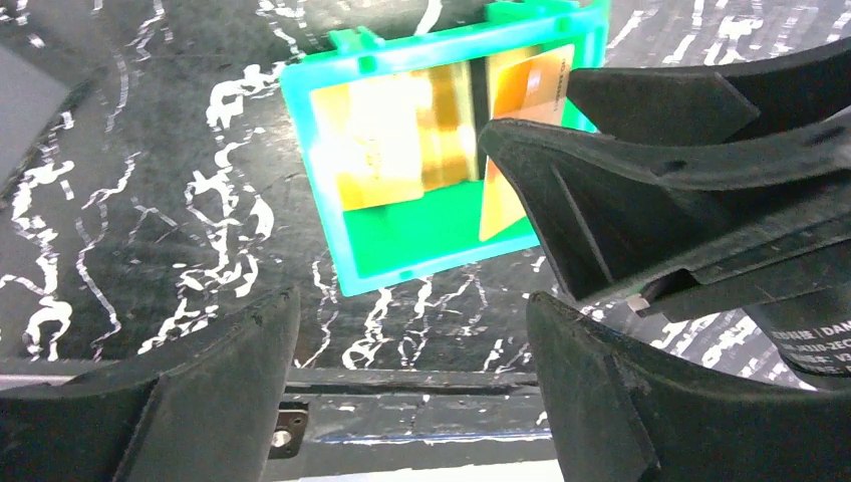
Input: What's the forward offset of the tan credit card at 530,97 from the fingertips along the tool axis (meters)?
Output: 0.090 m.
Input: Side of the tan credit card at 530,97 with respect to the end effector: left or right?
Output: Right.
